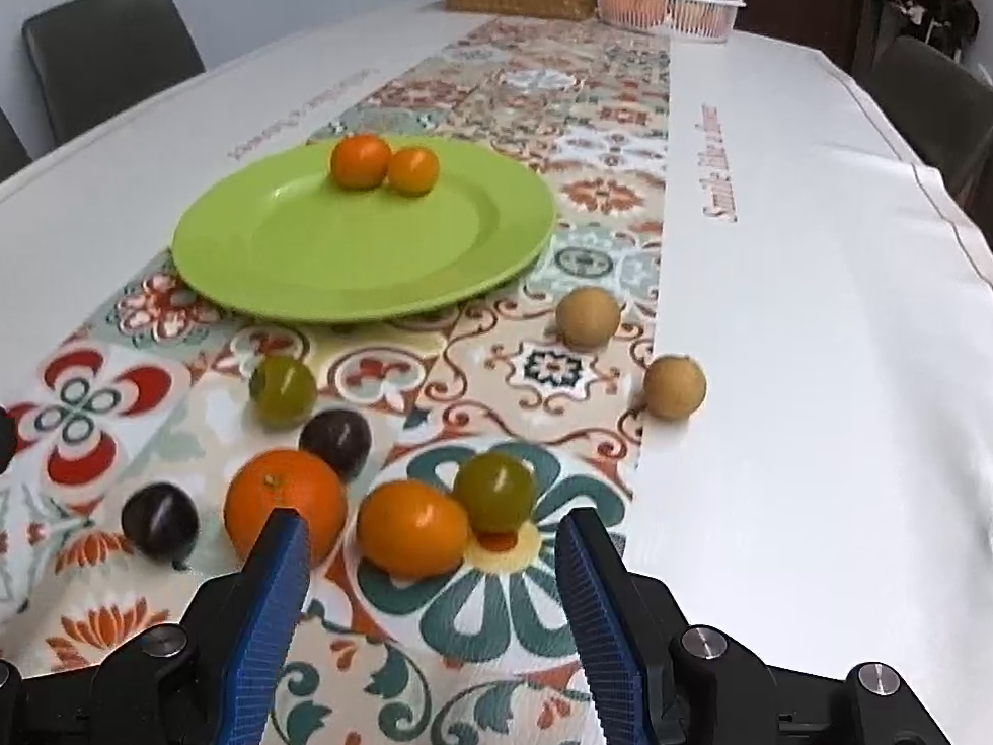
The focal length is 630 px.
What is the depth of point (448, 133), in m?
0.495
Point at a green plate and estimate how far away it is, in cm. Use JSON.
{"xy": [274, 243], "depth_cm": 35.1}
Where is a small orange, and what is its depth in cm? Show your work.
Position in the image: (285, 476)
Edge pixels: (225, 498), (347, 510)
Apparent span = sqrt((347 - 225)^2 + (510 - 498)^2) = 123 px
Actual span: about 3.9 cm
Distance = focal length * actual span / apparent span = 630 * 3.9 / 123 = 20.0 cm
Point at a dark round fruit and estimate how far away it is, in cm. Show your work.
Position in the image: (335, 435)
Edge pixels: (312, 418), (366, 459)
Apparent span = sqrt((366 - 312)^2 + (459 - 418)^2) = 68 px
Actual span: about 2.4 cm
Distance = focal length * actual span / apparent span = 630 * 2.4 / 68 = 22.2 cm
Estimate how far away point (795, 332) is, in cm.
28.3
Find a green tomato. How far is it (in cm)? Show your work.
Position in the image: (493, 486)
Edge pixels: (453, 492), (535, 492)
Apparent span = 535 - 453 = 82 px
Actual span: about 2.6 cm
Distance = focal length * actual span / apparent span = 630 * 2.6 / 82 = 20.0 cm
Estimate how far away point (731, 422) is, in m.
0.240
